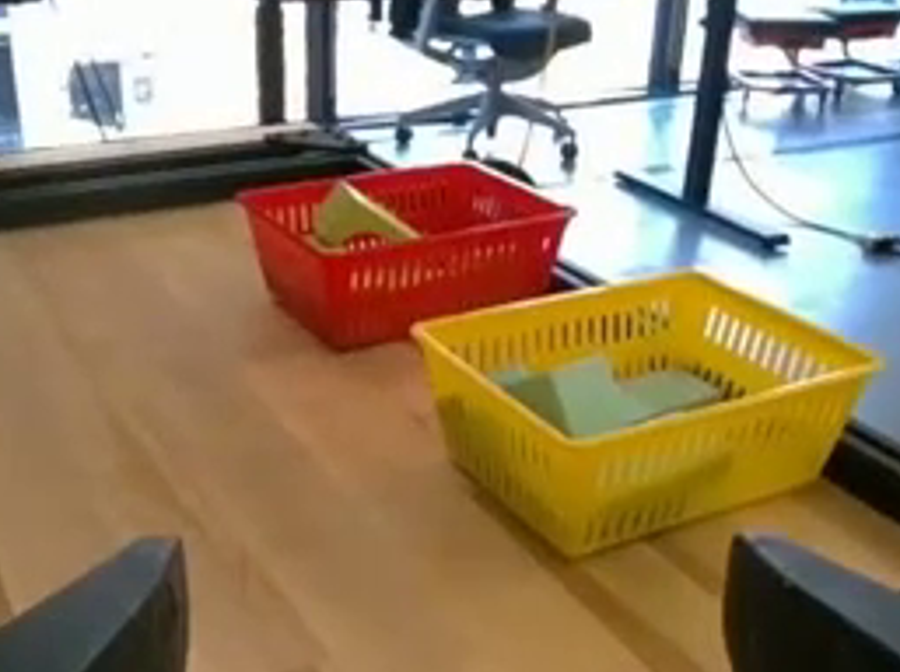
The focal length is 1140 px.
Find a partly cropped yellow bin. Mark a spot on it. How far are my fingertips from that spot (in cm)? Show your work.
Where the fingertips would meet: at (472, 583), depth ≈ 10.9 cm
Partly cropped yellow bin: at (614, 488), depth ≈ 40.1 cm
Forward = object depth − fingertip depth = 40.1 − 10.9 = 29.2 cm
Right of the fingertips ≈ 7.9 cm
Down from the fingertips ≈ 1.6 cm
Distance = √(forward² + right² + down²) = √(29.2² + 7.9² + 1.6²) = 30.3 cm
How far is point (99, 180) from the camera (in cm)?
77.1
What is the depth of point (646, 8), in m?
4.45
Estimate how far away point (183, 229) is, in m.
0.73
